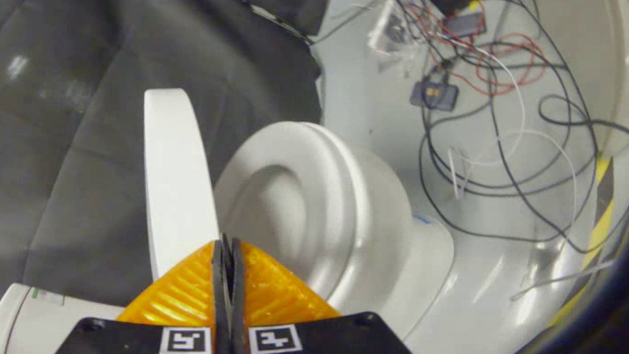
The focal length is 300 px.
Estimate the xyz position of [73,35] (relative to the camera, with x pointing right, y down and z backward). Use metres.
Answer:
(-0.615, -0.420, -0.503)

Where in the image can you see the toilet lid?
(176,173)

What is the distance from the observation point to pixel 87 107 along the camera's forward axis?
54.6 centimetres

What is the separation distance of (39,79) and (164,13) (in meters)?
0.447

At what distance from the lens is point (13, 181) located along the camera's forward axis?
1.318 feet

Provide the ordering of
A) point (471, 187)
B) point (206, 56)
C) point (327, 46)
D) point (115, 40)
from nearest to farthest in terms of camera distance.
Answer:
point (471, 187) → point (115, 40) → point (206, 56) → point (327, 46)

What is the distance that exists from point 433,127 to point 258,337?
617 millimetres

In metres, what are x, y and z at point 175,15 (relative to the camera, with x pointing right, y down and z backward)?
(-0.393, -0.553, -0.695)

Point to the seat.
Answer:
(308, 214)

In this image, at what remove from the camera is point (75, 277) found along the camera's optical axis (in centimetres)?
48.5

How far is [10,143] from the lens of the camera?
39.8 centimetres

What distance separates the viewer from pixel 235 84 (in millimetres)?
832

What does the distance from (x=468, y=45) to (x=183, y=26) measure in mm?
784

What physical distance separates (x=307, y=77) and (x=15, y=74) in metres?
0.946

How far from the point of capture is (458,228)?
498 mm

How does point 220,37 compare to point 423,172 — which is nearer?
point 423,172

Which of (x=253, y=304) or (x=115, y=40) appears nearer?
(x=253, y=304)

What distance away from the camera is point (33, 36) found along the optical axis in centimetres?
41.6

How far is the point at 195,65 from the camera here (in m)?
0.756
